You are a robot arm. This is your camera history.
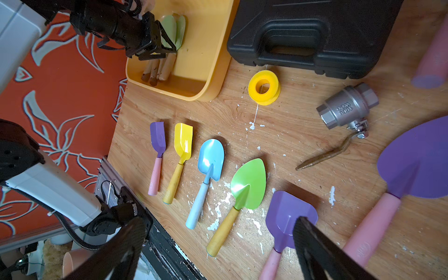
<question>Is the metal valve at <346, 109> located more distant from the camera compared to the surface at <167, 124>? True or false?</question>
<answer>False</answer>
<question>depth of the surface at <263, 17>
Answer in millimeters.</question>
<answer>Approx. 269 mm</answer>
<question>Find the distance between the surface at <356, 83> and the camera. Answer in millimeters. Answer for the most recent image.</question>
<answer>Approx. 246 mm</answer>
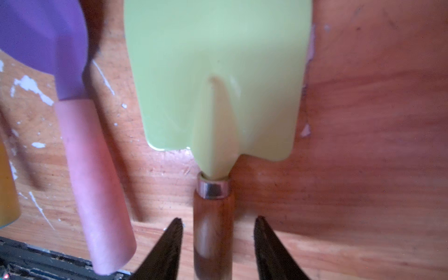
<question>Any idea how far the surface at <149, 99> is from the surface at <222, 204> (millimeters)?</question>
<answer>Approx. 63 mm</answer>
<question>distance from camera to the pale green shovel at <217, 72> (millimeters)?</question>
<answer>Approx. 72 mm</answer>
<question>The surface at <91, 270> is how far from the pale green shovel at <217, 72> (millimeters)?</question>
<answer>Approx. 275 mm</answer>
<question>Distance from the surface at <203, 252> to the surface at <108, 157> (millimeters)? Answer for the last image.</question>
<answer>Approx. 78 mm</answer>
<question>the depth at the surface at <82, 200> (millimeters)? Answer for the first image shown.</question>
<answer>Approx. 379 mm</answer>
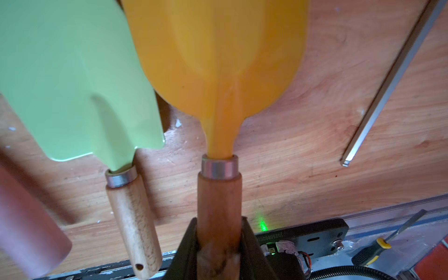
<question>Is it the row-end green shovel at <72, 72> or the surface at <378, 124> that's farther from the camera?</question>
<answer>The surface at <378, 124></answer>
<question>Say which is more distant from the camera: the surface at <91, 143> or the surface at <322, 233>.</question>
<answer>The surface at <322, 233></answer>
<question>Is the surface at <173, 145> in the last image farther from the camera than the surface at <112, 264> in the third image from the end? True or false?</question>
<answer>True</answer>
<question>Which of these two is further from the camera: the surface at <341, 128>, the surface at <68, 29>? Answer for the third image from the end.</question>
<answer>The surface at <68, 29></answer>
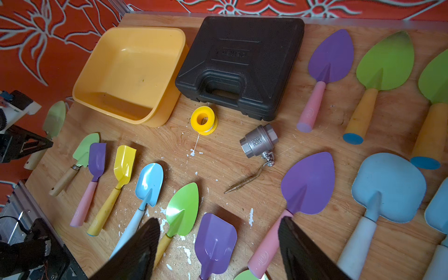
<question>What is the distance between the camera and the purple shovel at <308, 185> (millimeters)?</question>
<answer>Approx. 270 mm</answer>
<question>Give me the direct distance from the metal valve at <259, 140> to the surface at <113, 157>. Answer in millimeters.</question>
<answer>Approx. 412 mm</answer>
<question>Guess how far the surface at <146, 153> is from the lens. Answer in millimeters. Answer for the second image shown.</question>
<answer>Approx. 102 mm</answer>
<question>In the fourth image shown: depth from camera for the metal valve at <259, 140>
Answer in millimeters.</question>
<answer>Approx. 279 mm</answer>
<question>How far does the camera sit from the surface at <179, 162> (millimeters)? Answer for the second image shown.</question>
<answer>Approx. 98 mm</answer>
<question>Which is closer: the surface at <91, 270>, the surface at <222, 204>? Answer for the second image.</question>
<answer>The surface at <222, 204></answer>
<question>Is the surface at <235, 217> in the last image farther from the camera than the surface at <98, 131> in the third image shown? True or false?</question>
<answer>True</answer>
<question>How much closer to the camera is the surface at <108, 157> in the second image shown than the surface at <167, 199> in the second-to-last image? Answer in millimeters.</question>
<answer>42 mm</answer>
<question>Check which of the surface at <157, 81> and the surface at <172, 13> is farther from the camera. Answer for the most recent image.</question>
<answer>The surface at <172, 13></answer>
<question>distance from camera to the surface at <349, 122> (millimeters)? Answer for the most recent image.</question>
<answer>Approx. 255 mm</answer>
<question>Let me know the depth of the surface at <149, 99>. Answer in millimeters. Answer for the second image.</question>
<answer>Approx. 81 mm</answer>
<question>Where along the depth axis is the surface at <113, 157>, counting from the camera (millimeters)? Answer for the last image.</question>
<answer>Approx. 448 mm</answer>
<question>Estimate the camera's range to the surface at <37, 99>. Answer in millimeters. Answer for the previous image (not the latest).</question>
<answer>Approx. 88 mm</answer>
